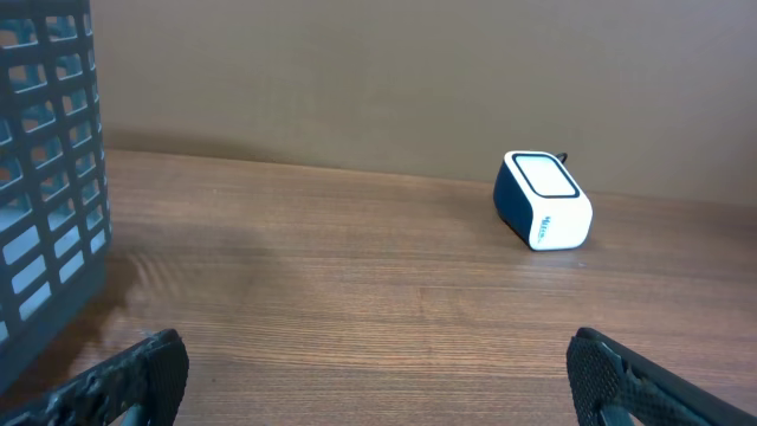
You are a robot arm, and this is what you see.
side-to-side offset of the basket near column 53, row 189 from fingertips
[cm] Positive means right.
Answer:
-20.2
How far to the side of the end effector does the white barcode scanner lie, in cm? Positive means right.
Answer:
19.5
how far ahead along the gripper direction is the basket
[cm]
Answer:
14.7
